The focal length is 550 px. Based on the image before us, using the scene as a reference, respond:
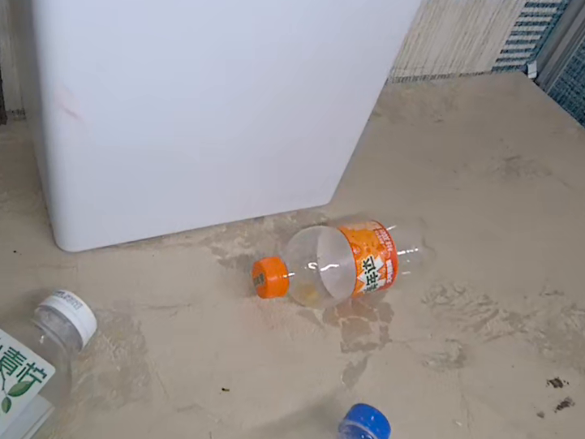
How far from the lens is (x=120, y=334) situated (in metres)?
0.395

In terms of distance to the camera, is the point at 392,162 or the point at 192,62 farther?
the point at 392,162

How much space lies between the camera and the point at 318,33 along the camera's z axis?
380 millimetres

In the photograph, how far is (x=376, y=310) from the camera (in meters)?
0.479

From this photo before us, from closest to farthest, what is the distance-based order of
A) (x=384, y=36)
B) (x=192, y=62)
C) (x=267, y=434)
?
(x=192, y=62)
(x=267, y=434)
(x=384, y=36)

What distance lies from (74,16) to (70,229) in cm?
16.9

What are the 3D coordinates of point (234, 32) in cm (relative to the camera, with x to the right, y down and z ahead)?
(-3.9, -11.2, 34.5)

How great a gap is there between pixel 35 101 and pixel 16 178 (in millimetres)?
137

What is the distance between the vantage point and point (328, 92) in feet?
1.407

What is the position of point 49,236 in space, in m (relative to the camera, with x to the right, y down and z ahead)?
(-0.201, 0.013, 0.432)

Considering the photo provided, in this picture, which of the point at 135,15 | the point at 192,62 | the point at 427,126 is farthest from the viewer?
the point at 427,126

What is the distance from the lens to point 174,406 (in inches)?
14.66

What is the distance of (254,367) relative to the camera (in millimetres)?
410

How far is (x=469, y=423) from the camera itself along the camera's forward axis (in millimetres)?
432

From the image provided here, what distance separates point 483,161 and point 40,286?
1.688 feet

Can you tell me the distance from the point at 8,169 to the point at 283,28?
279 mm

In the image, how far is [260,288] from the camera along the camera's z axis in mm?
423

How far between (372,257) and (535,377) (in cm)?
17.6

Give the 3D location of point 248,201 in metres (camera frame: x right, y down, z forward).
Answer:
(-0.042, -0.015, 0.480)

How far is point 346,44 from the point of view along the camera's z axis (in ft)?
1.311

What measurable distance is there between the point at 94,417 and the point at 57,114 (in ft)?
0.613

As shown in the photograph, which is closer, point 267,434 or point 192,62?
point 192,62

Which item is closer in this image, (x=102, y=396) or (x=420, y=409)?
(x=102, y=396)
